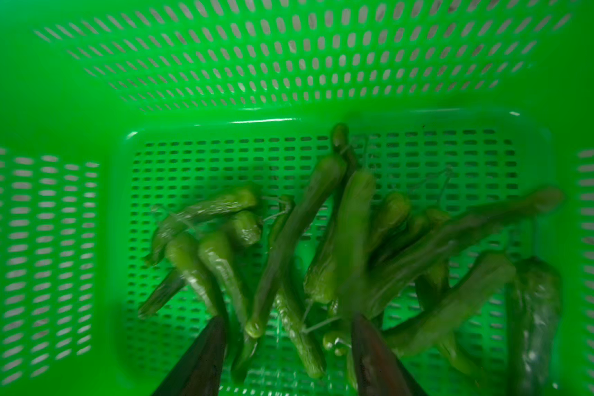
Operator: For the green basket at (284, 62), what's the left/right correction for the gripper in centimeters?
Robot: left: 0.3
Operator: Question for the scene: gripper goes 10 cm ahead in its facing direction — is the green basket at (284, 62) still beyond it?
Robot: no
Operator: Need the vertical delta between the gripper's pointing axis and the green basket at (284, 62) in gripper coordinates. In centimeters, please.
Robot: up: 9.2
